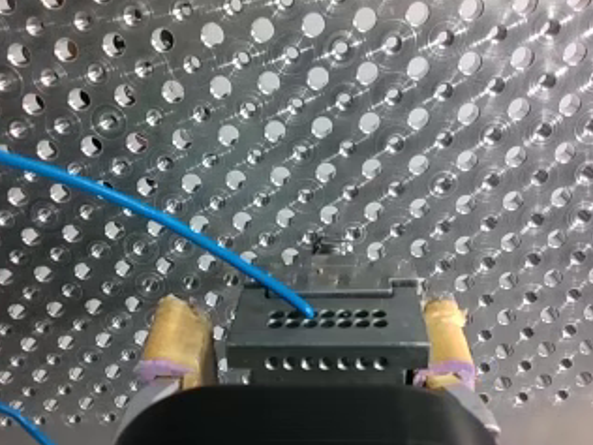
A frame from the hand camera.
Input: Along the viewing direction, how far away is the surface at (584, 89) (mm)? No need to be exact.
Output: I'd estimate 224 mm.
Input: The surface at (85, 325) — depth (mm)? No need to be exact.
Output: Estimated at 281 mm.
Input: How far would I have to move to get from the surface at (584, 89) to the surface at (85, 325) in a straight line (mm)? No need to be exact.
Output: 248 mm
Input: Determine the additional camera distance of the surface at (29, 70) over the surface at (378, 344). (in mm) No need to be exact.
Output: Depth difference is 118 mm.
Input: How far back from the lens is the surface at (263, 305) (mm)? No need to be exact.
Output: Close to 128 mm.
Input: What's the spatial distance between the surface at (226, 310) and the surface at (263, 305) (mm)? No need to be exact.
Output: Around 150 mm.
Input: Report the depth value at the surface at (60, 47). (in mm) No need to be exact.
Output: Its depth is about 228 mm.
